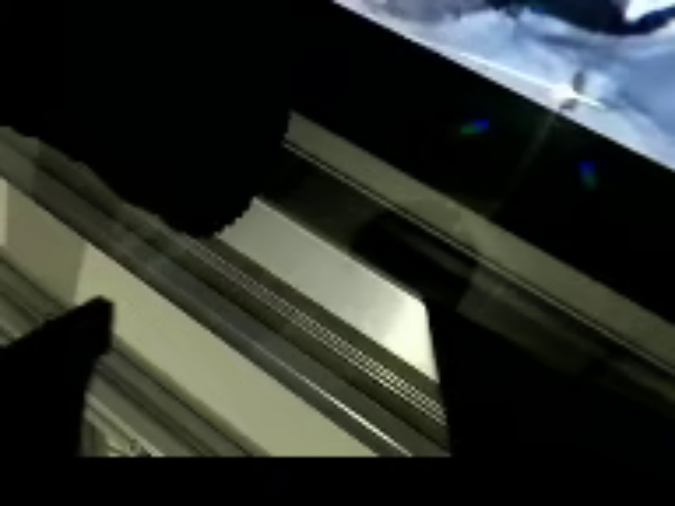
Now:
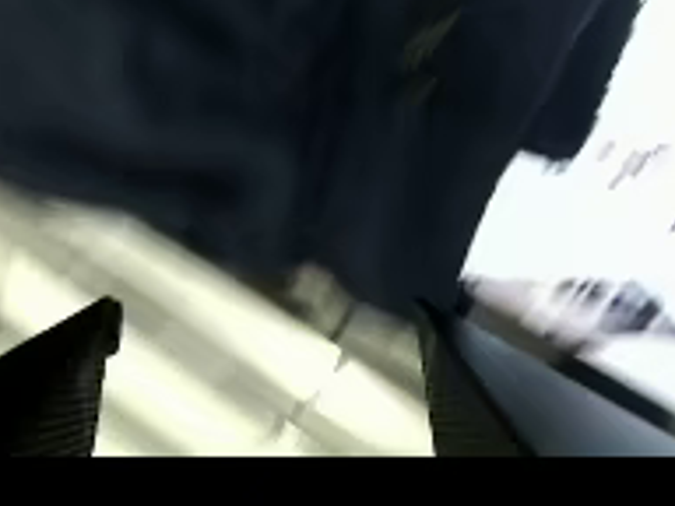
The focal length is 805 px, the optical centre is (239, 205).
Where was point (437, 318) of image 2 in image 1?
on the gripper
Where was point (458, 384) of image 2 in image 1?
on the gripper
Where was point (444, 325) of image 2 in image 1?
on the gripper
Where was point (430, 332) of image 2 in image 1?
on the gripper
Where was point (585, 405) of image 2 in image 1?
on the gripper
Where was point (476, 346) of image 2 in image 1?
on the gripper
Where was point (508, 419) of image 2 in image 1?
on the gripper
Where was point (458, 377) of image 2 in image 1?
on the gripper
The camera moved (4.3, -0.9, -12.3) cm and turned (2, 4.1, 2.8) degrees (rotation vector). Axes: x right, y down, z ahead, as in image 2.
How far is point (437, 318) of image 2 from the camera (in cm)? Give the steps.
Same point in image 1: it moves with the camera, so can't triangulate
Estimated depth ≈ 15.5 cm
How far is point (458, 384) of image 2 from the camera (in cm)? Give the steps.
Same point in image 1: it moves with the camera, so can't triangulate
Estimated depth ≈ 13.9 cm
